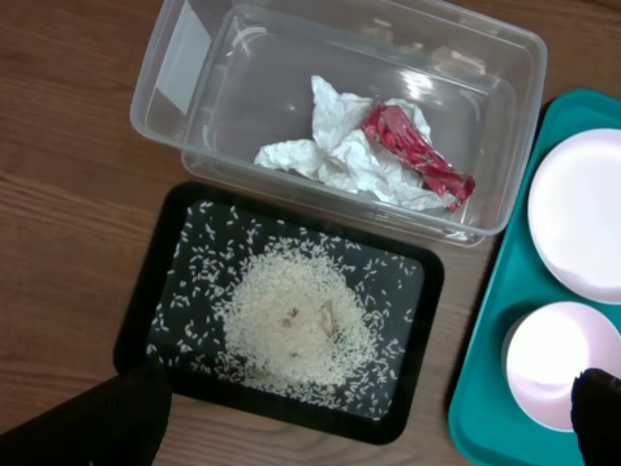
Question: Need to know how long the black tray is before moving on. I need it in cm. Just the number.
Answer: 28.7

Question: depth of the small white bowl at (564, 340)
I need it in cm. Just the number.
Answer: 44.6

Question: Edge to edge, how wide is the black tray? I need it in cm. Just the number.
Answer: 19.9

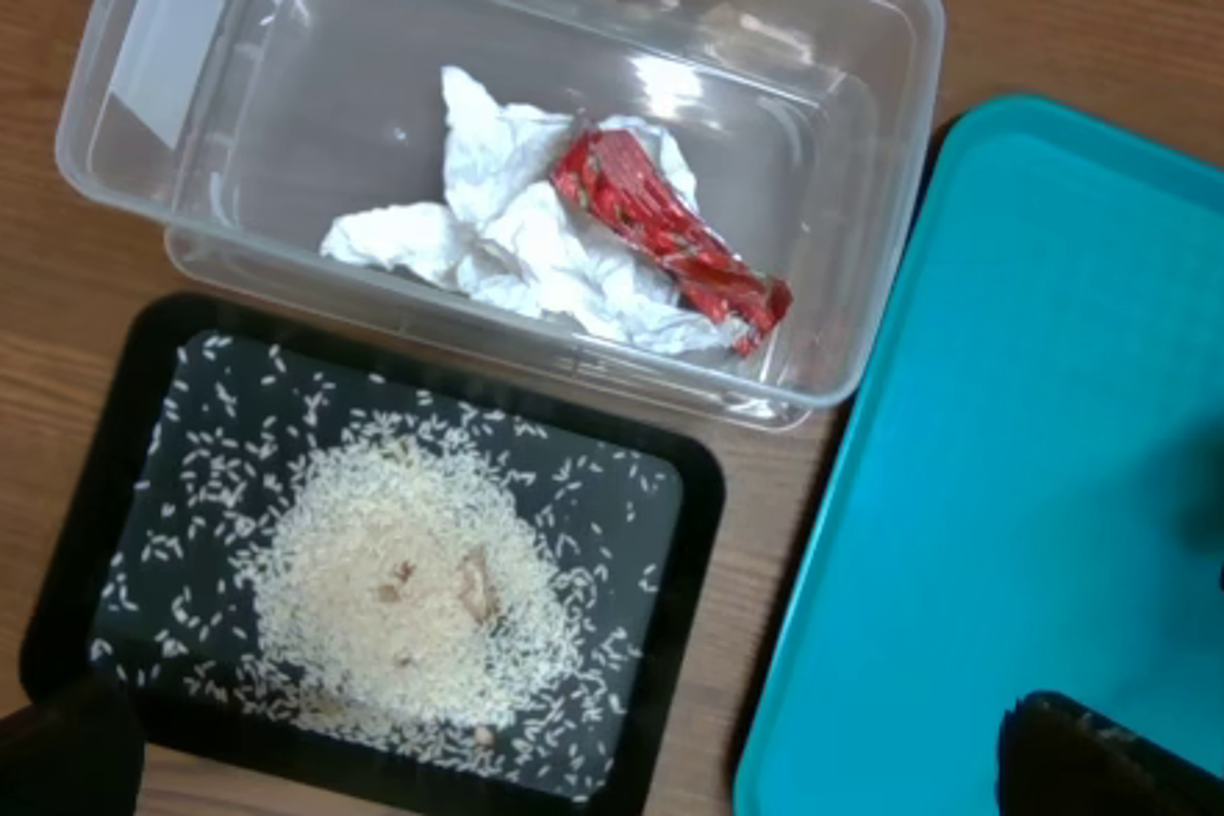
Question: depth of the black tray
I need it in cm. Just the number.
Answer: 40.7

